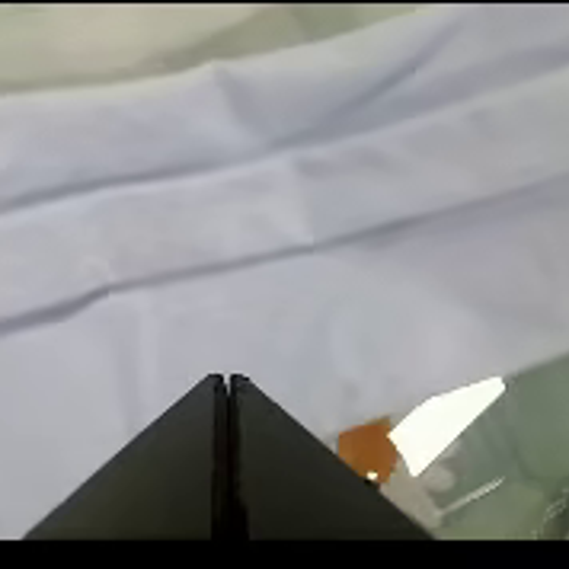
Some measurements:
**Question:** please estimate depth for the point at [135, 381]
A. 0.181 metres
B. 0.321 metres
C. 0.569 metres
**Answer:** B. 0.321 metres

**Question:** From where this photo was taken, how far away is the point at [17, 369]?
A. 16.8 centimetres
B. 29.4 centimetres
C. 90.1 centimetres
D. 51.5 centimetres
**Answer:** B. 29.4 centimetres

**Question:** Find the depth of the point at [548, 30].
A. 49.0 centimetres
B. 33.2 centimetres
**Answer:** A. 49.0 centimetres

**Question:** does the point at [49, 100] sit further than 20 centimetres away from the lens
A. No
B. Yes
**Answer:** B. Yes

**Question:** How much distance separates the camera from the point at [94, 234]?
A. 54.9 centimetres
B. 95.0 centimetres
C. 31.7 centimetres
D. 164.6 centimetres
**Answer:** C. 31.7 centimetres

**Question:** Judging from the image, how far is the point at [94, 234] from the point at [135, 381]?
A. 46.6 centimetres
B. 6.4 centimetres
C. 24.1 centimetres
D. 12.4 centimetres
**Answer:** B. 6.4 centimetres

